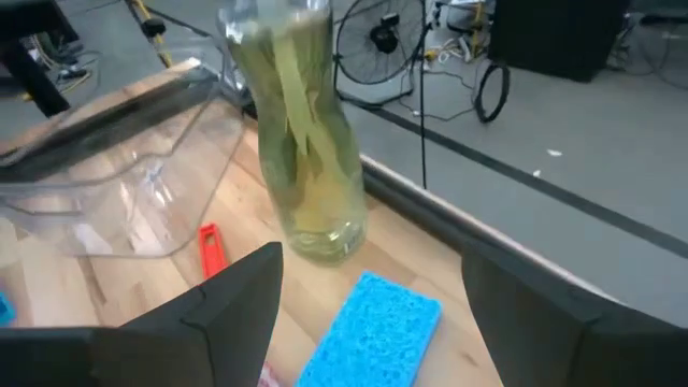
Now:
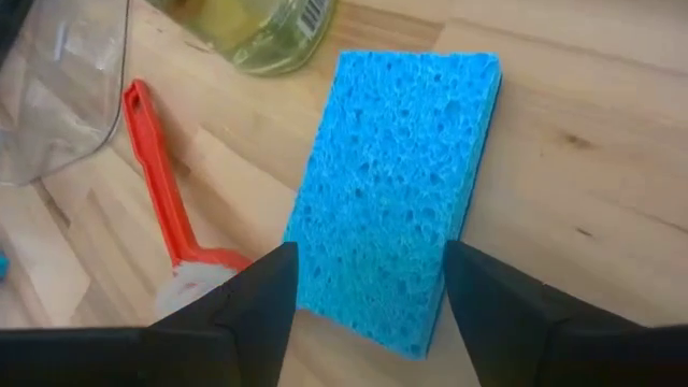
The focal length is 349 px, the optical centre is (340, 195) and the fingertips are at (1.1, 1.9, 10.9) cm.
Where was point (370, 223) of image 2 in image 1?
[362, 371]
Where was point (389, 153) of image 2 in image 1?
[380, 335]
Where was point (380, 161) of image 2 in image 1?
[374, 338]
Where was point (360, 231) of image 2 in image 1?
[355, 375]
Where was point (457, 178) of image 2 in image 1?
[413, 359]
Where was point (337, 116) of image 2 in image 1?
[355, 305]
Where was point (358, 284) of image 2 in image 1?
out of view
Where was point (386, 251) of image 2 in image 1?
out of view
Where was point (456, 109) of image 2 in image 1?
[418, 323]
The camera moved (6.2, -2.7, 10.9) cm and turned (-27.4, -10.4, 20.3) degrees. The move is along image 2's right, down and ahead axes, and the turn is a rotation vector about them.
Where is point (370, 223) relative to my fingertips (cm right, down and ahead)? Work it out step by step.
In image 1: (362, 371)
Lens distortion: small
With the camera's turn undone = (362, 371) rotated by (27.4, 10.4, -20.3) degrees = (449, 169)
Shift in x = 449 - 370 = 79 px
Pixels from centre = 449 - 340 = 109 px
Depth = (focal length × move right - pixels from centre × move ahead) / shift = (349 × 6.2 - 109 × 10.9) / 79 = (2163.8 - 1188.1) / 79 = 975.7 / 79 = 12.4 cm
Right of the camera = (x - centre x) × depth / focal length = (370 - 340) × 12.4 / 349 = 1.1 cm
Down from the camera = (y - centre y) × depth / focal length = (223 - 195) × 12.4 / 349 = 1.0 cm
From the fingertips = (right, down, depth) - fingertips = (1.1, 1.0, 12.4) - (1.1, 1.9, 10.9) = (0.0, -0.9, 1.5) cm
If I closed now, would that point be between the fingertips? no
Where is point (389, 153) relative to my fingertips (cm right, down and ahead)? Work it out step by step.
In image 1: (380, 335)
Lens distortion: small
With the camera's turn undone = (380, 335) rotated by (27.4, 10.4, -20.3) degrees = (459, 133)
Shift in x = 459 - 389 = 70 px
Pixels from centre = 459 - 340 = 119 px
Depth = (focal length × move right - pixels from centre × move ahead) / shift = (349 × 6.2 - 119 × 10.9) / 70 = (2163.8 - 1297.1) / 70 = 866.7 / 70 = 12.4 cm
Right of the camera = (x - centre x) × depth / focal length = (389 - 340) × 12.4 / 349 = 1.7 cm
Down from the camera = (y - centre y) × depth / focal length = (153 - 195) × 12.4 / 349 = -1.5 cm
From the fingertips = (right, down, depth) - fingertips = (1.7, -1.5, 12.4) - (1.1, 1.9, 10.9) = (0.6, -3.4, 1.5) cm
If I closed now, would that point be between the fingertips? no
